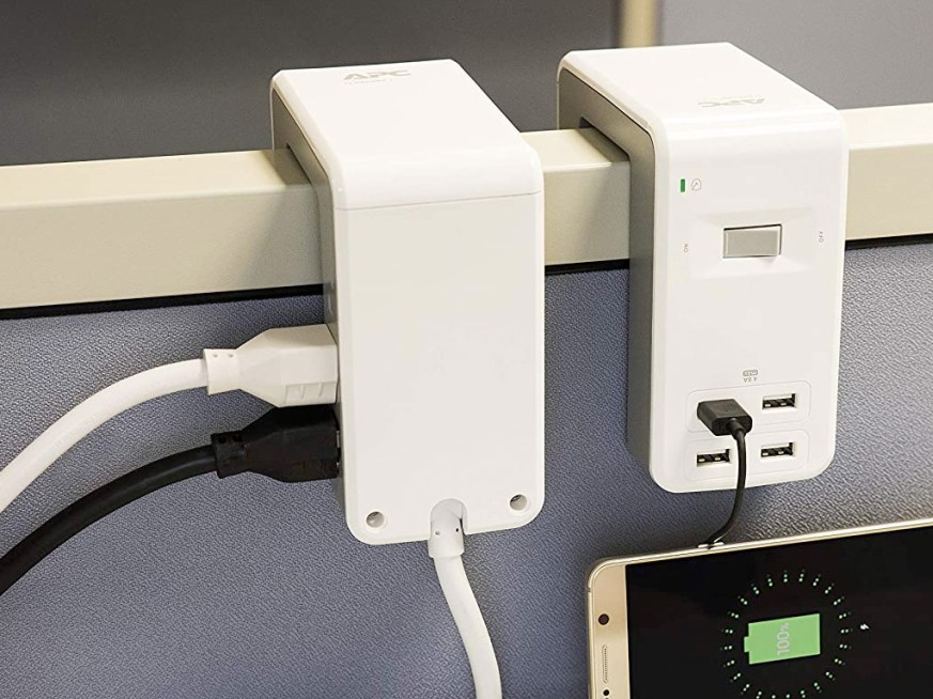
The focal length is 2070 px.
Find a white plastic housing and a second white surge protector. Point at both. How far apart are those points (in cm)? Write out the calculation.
White plastic housing: pixel (425, 290), depth ≈ 70.6 cm
Second white surge protector: pixel (722, 253), depth ≈ 75.5 cm
Offset in the image plane ≈ 10.7 cm
Depth offset = 75.5 - 70.6 = 4.9 cm
Distance = sqrt(offset in the image plane^2 + depth offset^2) = sqrt(10.7^2 + 4.9^2) = 11.8 cm
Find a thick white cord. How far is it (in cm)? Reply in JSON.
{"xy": [466, 618], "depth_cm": 79.9}
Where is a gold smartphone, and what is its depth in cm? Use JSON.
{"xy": [781, 637], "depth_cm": 82.7}
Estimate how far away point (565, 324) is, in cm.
80.0
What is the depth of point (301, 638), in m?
0.820
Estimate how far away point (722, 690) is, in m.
0.824
